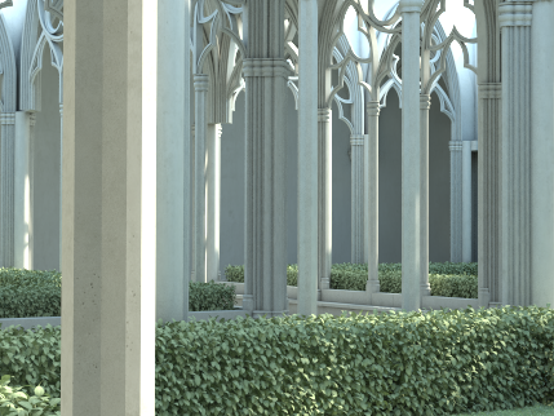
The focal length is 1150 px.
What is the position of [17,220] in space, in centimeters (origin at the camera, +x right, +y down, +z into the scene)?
(-519, 25, 2255)

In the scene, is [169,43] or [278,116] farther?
[278,116]

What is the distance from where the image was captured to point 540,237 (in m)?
12.1

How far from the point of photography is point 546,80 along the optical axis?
12.1 meters

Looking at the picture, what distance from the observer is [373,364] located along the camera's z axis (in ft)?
31.5

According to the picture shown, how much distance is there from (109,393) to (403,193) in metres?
9.28

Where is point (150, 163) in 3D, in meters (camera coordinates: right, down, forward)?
(-0.26, -0.09, 2.33)

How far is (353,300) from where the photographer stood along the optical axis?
21496 mm

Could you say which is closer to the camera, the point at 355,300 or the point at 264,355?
the point at 264,355

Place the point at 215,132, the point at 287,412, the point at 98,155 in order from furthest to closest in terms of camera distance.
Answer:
the point at 215,132, the point at 287,412, the point at 98,155

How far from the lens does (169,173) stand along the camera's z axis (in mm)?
9353

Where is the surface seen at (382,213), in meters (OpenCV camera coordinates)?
(3.10, 0.17, 34.39)

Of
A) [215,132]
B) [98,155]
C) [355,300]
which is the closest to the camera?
[98,155]

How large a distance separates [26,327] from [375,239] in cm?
886

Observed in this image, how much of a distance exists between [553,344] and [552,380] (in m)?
0.35

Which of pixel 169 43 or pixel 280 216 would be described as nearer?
pixel 169 43

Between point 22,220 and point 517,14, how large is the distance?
42.7ft

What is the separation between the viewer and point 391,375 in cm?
1010

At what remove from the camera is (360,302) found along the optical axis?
21328mm

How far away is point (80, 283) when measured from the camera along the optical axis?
2.23 meters

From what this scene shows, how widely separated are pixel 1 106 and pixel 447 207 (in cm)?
1721

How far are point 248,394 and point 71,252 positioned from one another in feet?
22.3

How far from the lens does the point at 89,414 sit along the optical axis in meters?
2.23
